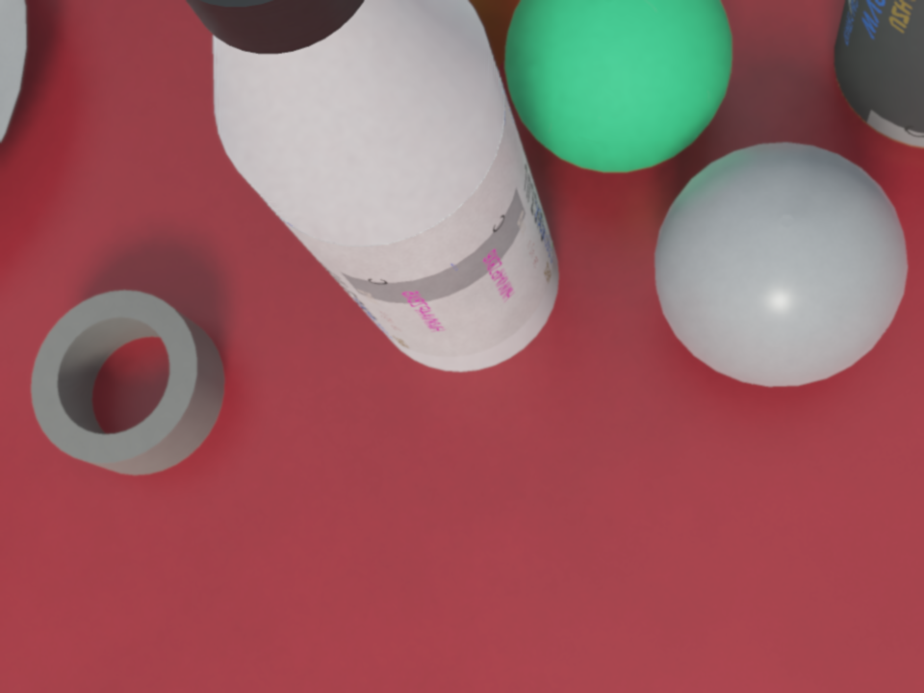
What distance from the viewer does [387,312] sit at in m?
0.26

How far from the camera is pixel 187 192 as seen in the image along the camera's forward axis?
0.34m

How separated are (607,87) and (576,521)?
107 millimetres

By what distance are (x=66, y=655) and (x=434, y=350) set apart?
0.13m

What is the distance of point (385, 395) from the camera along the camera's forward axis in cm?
31.1

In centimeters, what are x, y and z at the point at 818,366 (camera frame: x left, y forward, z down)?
(-7.9, 25.7, 0.4)

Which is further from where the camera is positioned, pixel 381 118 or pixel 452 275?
pixel 452 275

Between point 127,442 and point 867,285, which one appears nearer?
point 867,285

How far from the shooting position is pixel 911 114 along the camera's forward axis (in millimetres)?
284

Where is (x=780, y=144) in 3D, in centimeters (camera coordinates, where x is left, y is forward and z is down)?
(-7.2, 26.2, -4.6)

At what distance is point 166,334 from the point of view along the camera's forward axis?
307mm

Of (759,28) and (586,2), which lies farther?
(759,28)

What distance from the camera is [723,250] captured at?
249mm

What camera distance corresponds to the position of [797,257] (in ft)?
0.80

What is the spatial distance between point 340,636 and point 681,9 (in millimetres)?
175

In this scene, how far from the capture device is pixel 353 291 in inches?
10.06

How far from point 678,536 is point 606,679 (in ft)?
0.13
